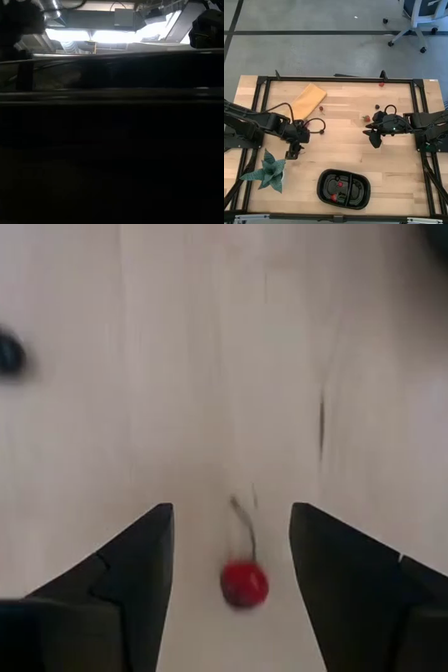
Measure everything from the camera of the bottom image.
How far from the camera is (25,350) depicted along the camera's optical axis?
20.3 centimetres

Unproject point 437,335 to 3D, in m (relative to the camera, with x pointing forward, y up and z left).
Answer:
(0.229, 0.061, -0.115)

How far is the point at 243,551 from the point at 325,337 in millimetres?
122

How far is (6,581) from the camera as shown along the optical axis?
195 millimetres

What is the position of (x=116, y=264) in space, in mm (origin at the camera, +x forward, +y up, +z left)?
(211, 99, 58)

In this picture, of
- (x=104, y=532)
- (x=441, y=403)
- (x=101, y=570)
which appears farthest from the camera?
(x=441, y=403)

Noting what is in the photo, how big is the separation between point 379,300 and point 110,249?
0.488 ft

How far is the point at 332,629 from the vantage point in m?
0.082

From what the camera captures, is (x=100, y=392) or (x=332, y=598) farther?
(x=100, y=392)

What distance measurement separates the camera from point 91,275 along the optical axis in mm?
209

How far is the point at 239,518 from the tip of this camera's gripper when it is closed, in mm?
102

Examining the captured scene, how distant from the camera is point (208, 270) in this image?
217 mm

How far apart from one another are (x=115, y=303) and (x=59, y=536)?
12.6 centimetres

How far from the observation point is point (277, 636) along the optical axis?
0.209 metres

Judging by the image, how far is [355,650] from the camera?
0.075m

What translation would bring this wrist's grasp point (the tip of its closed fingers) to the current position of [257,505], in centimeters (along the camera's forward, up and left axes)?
(10.2, -1.0, -1.7)

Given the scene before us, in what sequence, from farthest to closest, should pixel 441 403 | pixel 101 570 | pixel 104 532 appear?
pixel 441 403 > pixel 104 532 > pixel 101 570

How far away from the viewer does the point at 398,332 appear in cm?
22.6

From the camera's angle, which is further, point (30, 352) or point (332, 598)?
point (30, 352)

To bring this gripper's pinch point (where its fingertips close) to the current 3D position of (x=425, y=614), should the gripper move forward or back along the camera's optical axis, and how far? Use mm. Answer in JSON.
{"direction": "back", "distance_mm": 53}

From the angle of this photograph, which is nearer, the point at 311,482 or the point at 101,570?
the point at 101,570

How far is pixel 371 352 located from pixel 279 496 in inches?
3.61

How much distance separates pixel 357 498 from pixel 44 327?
0.619 ft

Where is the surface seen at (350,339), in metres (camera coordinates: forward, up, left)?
(0.223, 0.058, -0.067)

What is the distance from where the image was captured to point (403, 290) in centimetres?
22.8

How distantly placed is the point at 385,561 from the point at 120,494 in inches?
6.08

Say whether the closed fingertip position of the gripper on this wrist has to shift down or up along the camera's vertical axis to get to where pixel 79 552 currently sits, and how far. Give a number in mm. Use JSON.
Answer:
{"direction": "down", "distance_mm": 34}
